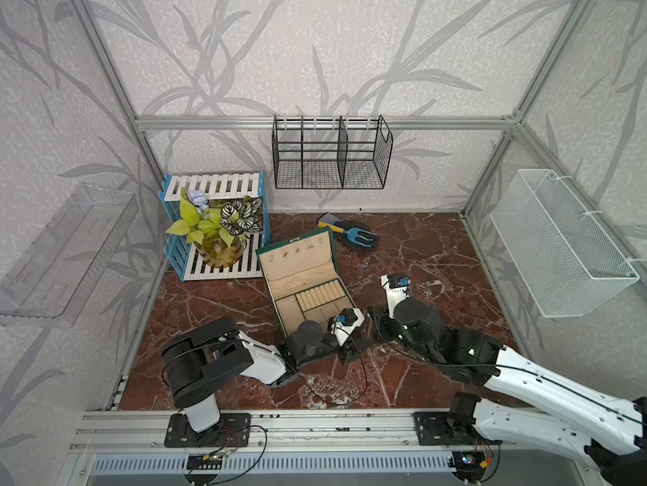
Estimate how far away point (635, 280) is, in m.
0.60
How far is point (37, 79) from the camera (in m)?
0.64
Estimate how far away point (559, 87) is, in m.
0.82
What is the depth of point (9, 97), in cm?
58.4
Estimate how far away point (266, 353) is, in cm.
58.8
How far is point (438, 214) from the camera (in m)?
1.26
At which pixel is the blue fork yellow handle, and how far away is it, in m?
(353, 235), 1.120 m
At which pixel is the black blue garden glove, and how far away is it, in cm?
(327, 218), 119.8 cm
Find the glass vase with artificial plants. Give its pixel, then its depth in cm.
(218, 229), 84.9 cm
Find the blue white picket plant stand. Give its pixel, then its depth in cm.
(216, 225), 85.1 cm
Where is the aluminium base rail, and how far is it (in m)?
(285, 447), 0.734 m
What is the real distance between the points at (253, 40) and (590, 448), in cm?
108.5
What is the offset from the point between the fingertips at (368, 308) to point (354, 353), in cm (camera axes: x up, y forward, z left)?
-10.1, -2.2, 3.5
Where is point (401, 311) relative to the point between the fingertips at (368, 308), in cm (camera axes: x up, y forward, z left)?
3.9, -18.9, -2.3
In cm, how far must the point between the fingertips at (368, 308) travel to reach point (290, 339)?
20.9
